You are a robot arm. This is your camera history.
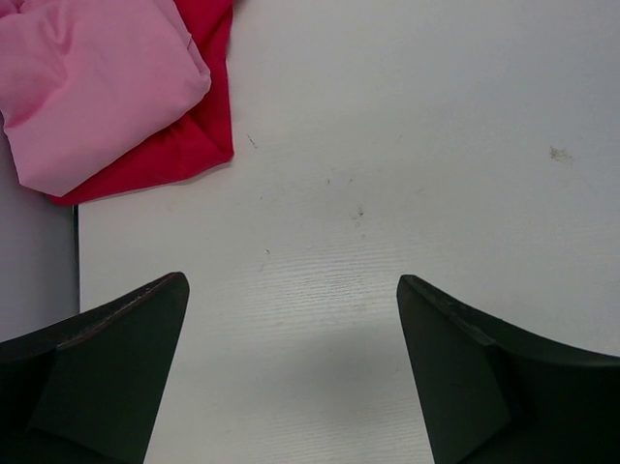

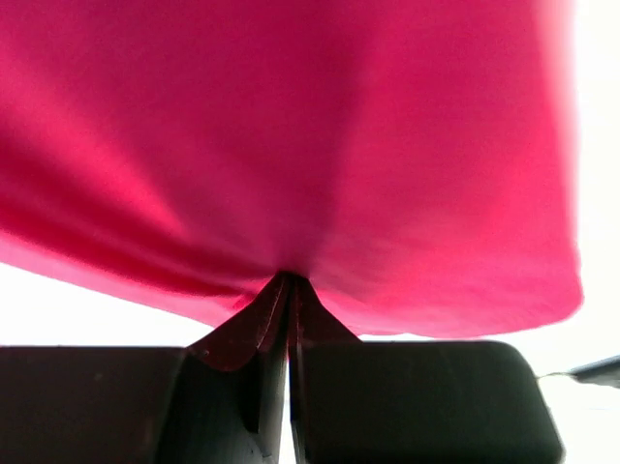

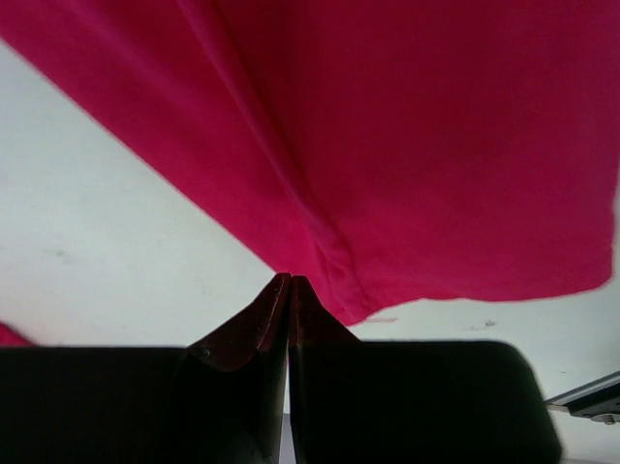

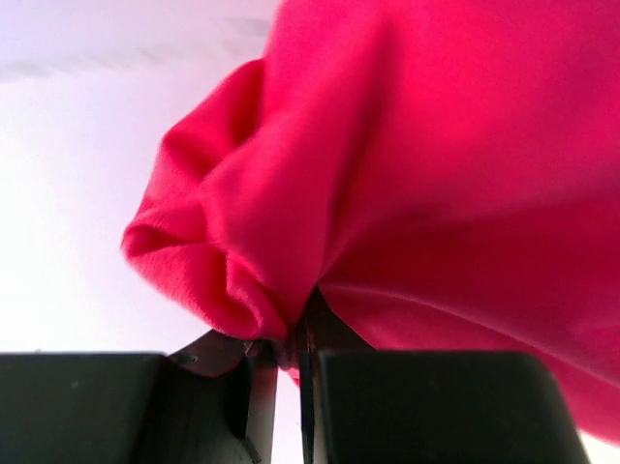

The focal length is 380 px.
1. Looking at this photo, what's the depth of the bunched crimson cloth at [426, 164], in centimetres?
14.8 cm.
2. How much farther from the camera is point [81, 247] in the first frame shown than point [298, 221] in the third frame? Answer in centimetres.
19.8 cm.
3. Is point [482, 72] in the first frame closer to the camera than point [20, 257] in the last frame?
Nope.
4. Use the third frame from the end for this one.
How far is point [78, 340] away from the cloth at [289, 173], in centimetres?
20.8 cm.
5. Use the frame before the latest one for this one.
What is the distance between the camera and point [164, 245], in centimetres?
20.8 cm.
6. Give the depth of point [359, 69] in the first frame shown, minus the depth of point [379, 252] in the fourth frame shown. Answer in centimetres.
22.7 cm.
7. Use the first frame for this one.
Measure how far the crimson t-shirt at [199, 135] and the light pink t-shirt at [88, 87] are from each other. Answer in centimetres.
10.5 cm.
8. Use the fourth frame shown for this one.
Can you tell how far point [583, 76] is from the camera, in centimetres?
13.8 cm.
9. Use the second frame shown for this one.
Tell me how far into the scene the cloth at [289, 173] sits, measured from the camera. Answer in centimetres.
10.2 cm.
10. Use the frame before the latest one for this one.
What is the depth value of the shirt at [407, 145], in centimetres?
14.4 cm.
